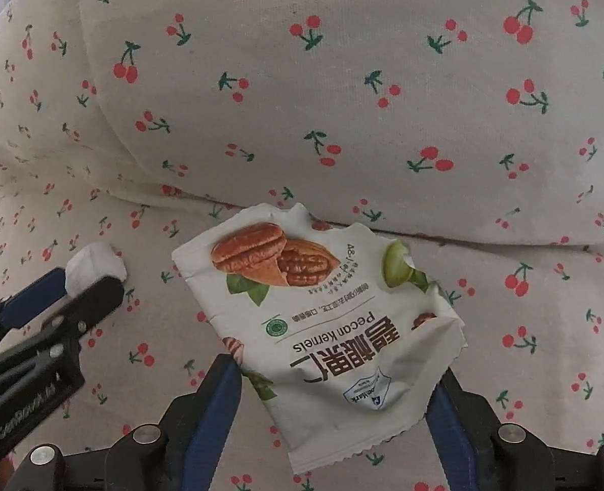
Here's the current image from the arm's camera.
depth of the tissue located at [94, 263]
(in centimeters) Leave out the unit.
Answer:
18.2
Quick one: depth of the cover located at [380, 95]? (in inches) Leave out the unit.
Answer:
4.3
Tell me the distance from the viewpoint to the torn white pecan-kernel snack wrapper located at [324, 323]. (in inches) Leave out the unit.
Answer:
4.0
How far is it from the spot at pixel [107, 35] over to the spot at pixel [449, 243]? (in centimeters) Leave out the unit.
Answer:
17.4
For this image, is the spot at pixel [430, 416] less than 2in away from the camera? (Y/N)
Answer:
N
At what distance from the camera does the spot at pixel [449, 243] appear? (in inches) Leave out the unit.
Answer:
6.0
